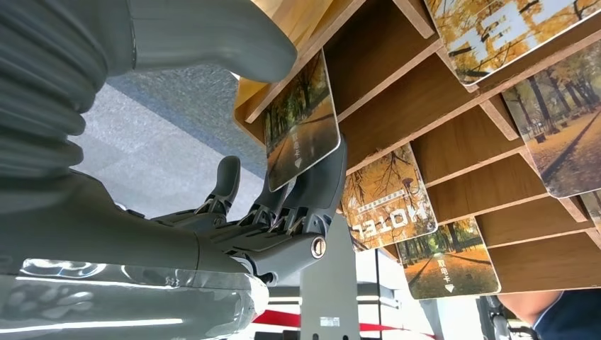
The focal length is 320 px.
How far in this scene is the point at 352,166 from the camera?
16.5 centimetres

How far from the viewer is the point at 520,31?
91 millimetres

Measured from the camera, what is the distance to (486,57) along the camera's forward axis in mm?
97
